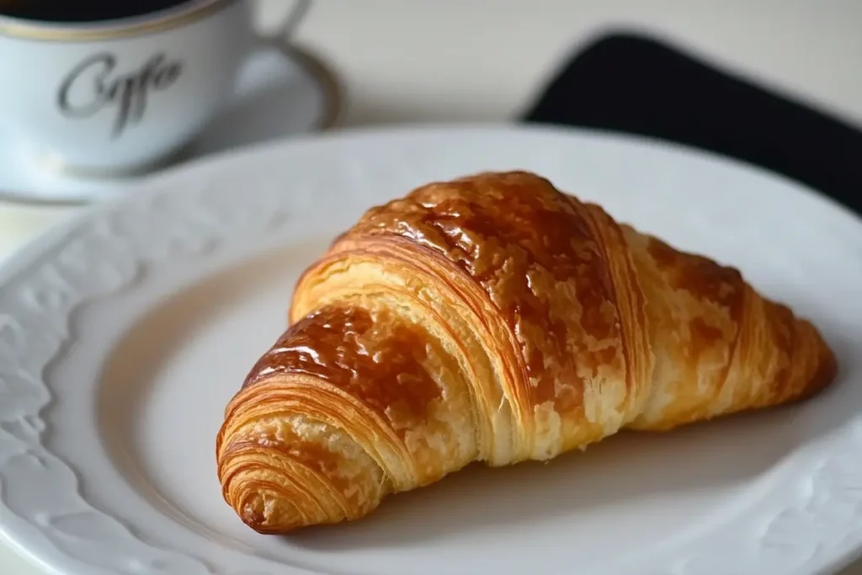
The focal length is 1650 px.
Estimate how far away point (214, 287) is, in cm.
45.7
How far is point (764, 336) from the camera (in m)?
0.407
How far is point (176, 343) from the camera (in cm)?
43.7
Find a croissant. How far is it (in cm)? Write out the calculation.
Position in the image: (492, 348)
Opposite edges: (229, 404), (781, 306)
Size in pixels = sqrt((781 - 229)^2 + (404 - 306)^2) = 561 px
Physical size: about 13.2 cm
Depth = focal length * physical size / size in pixels = 1650 * 13.2 / 561 = 38.8 cm
